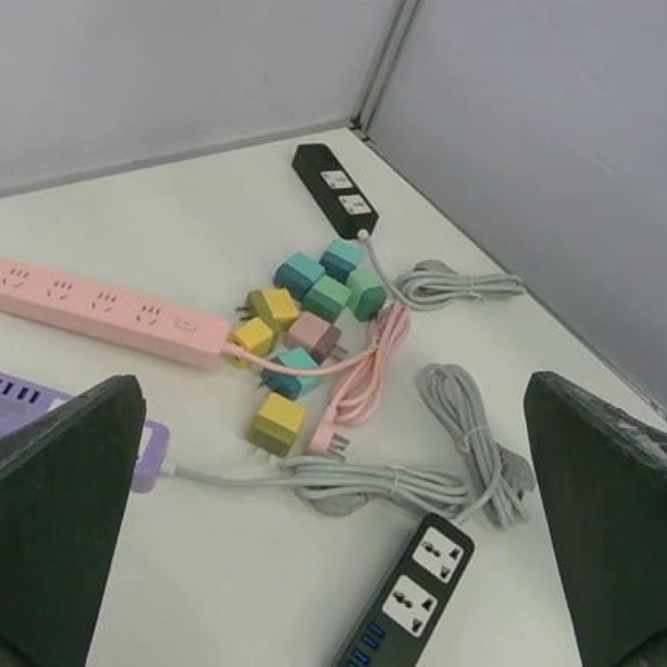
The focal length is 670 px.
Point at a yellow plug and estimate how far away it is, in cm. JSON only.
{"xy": [279, 419], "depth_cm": 59.2}
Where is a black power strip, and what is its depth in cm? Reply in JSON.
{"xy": [433, 578], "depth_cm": 52.3}
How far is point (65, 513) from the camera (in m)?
0.10
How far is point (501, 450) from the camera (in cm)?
64.1
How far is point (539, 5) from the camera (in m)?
0.83
